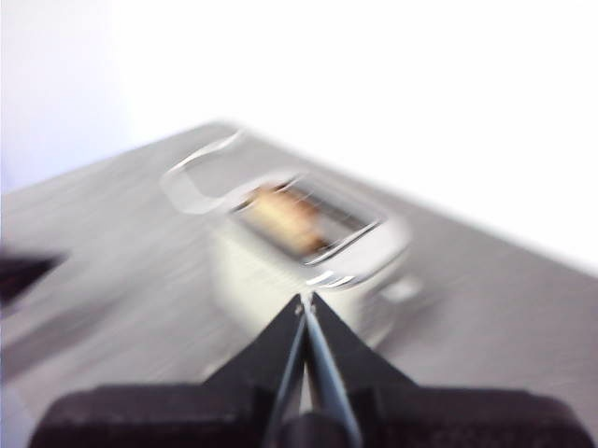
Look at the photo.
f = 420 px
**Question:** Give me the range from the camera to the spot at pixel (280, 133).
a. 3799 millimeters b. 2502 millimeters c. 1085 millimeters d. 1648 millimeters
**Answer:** c

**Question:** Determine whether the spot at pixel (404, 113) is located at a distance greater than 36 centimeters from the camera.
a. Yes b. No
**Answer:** a

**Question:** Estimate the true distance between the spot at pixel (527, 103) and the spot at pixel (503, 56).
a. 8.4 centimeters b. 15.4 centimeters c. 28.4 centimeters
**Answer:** a

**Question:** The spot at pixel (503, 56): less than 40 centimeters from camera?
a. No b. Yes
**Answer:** a

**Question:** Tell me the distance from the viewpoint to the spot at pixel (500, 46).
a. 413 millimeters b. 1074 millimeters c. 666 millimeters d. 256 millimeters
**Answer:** c

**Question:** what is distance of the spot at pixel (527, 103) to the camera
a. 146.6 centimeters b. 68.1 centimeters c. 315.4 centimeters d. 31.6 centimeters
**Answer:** b

